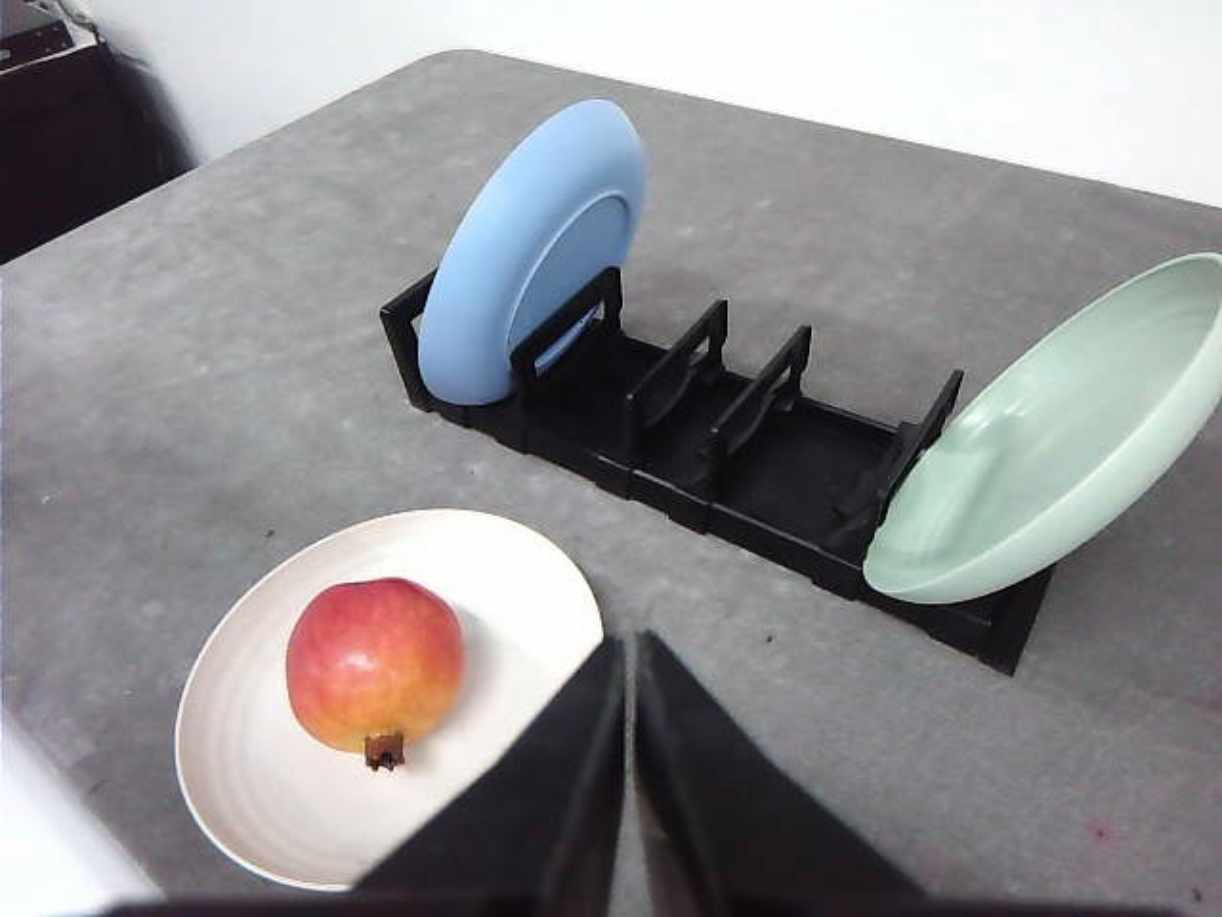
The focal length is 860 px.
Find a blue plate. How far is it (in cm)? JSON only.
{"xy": [554, 218], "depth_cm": 44.6}
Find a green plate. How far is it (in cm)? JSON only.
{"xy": [1100, 405], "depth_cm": 40.8}
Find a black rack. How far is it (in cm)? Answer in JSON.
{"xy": [753, 463], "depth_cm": 51.2}
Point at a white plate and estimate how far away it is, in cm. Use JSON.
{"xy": [298, 810], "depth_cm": 38.6}
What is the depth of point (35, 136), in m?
1.406
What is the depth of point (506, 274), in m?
0.441
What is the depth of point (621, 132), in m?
0.478
